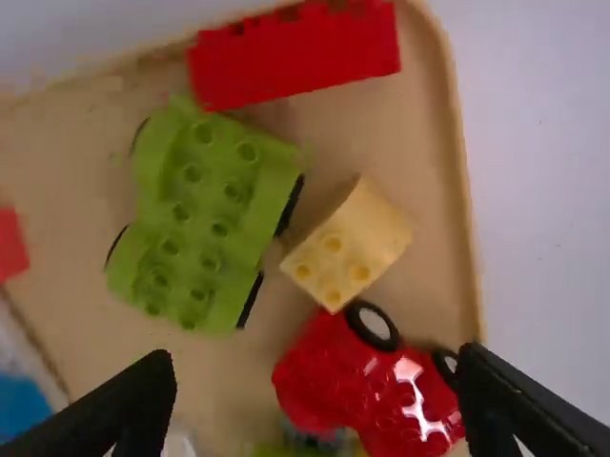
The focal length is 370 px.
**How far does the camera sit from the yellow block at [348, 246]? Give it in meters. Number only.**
0.142

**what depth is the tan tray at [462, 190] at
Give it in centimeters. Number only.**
15.0

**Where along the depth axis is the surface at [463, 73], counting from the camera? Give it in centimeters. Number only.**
13.5

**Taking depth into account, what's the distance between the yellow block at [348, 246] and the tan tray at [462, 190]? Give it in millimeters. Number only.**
53

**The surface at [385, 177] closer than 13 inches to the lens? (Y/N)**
Y.

